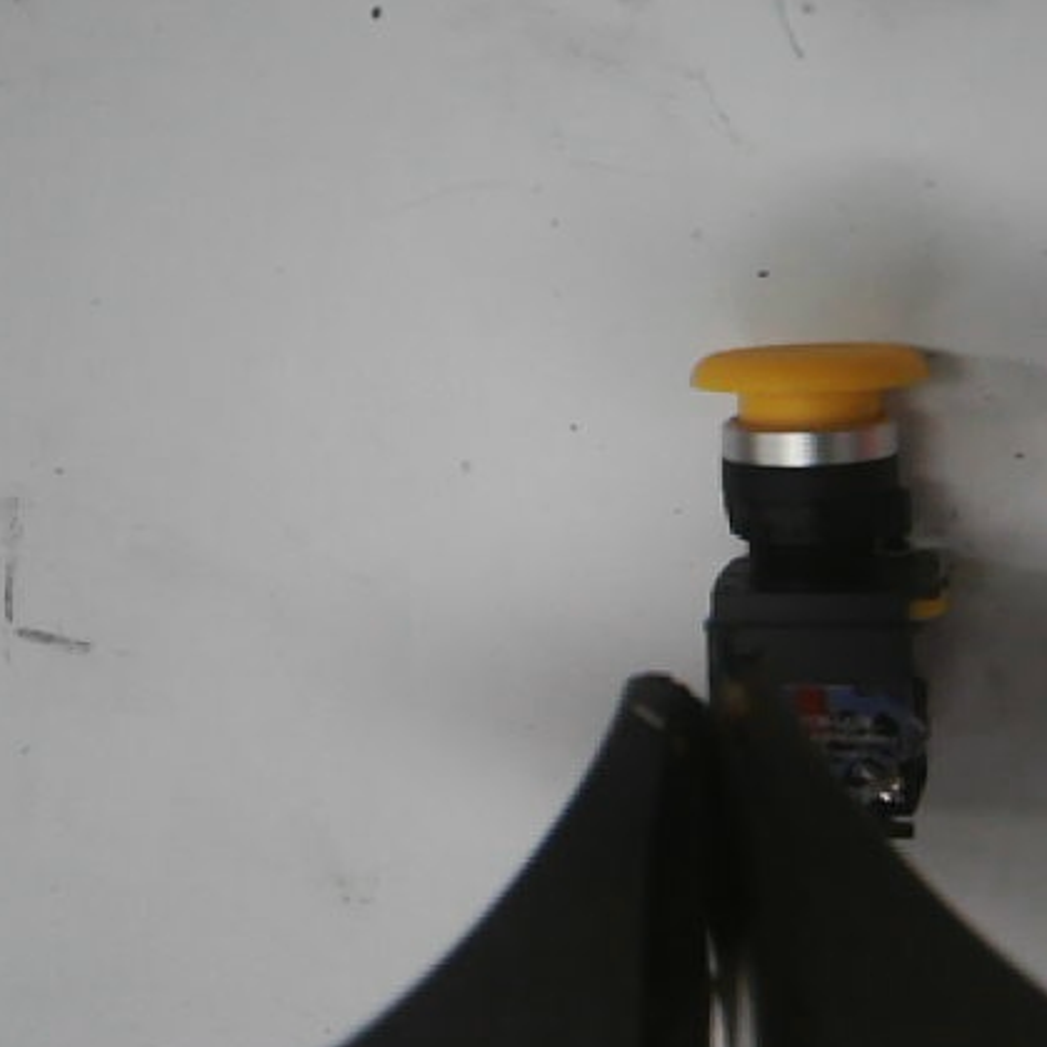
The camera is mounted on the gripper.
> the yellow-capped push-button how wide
1.3 centimeters
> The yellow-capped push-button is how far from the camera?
18.9 centimeters
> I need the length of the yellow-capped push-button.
3.3 centimeters
